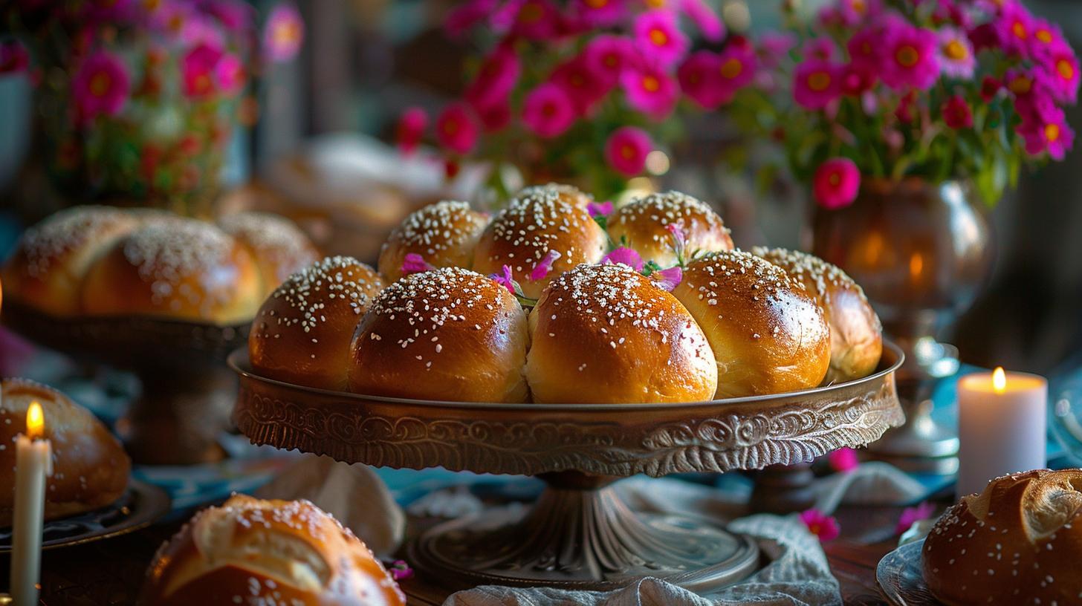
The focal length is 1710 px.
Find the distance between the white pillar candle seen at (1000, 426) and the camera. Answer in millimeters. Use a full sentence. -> From the lens, the white pillar candle seen at (1000, 426) is about 888 millimeters away.
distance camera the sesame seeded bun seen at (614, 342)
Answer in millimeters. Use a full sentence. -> The camera is separated from the sesame seeded bun seen at (614, 342) by 754 millimeters.
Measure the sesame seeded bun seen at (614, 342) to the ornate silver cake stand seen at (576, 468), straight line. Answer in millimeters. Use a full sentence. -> The ornate silver cake stand seen at (576, 468) lies at a distance from the sesame seeded bun seen at (614, 342) of about 59 millimeters.
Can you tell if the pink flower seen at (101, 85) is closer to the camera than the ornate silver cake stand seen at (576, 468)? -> no
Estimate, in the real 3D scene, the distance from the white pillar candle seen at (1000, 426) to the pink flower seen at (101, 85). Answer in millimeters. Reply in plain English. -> Straight-line distance, the white pillar candle seen at (1000, 426) to the pink flower seen at (101, 85): 701 millimeters.
